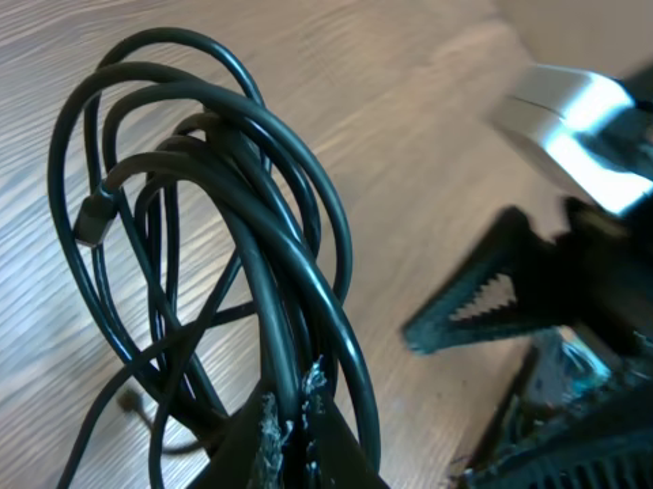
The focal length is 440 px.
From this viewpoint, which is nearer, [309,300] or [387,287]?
[309,300]

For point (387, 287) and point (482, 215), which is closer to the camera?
point (387, 287)

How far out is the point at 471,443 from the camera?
1.602ft

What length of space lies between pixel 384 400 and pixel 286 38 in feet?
1.348

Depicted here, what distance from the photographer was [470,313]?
213 millimetres

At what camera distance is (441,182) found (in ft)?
1.895

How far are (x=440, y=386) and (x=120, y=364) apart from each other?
1.080 feet

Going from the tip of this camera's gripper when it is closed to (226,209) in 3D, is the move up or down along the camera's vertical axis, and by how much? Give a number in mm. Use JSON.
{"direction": "up", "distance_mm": 42}

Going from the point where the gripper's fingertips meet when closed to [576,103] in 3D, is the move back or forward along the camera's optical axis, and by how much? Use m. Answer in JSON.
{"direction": "forward", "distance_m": 0.030}

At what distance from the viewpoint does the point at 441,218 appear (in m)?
0.560

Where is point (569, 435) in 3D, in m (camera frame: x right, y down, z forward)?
(0.072, 0.057, 0.134)

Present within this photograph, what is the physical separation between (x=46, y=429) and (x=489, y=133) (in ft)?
2.093

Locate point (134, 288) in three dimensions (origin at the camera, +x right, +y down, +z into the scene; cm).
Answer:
(-15.6, 3.6, 34.8)

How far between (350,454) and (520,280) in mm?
169

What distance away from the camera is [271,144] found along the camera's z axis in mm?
103

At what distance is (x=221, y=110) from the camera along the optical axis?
0.100m

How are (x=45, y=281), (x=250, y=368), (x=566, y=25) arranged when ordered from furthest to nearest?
(x=566, y=25) → (x=250, y=368) → (x=45, y=281)

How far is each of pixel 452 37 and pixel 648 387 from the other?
66.7cm

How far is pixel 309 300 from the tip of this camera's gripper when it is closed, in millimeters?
22

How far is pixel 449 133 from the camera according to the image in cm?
61.3

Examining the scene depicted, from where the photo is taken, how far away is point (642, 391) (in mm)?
124

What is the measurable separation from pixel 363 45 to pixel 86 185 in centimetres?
39.1

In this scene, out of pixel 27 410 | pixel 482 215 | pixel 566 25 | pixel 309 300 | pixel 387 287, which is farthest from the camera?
pixel 566 25

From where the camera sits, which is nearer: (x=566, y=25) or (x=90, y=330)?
(x=90, y=330)

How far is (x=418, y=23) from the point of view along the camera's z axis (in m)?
0.645

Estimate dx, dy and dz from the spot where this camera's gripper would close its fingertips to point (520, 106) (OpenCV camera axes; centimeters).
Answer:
(6.9, -7.8, 5.0)

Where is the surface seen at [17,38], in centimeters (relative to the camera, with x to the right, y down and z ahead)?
(-25.8, -17.2, 35.0)
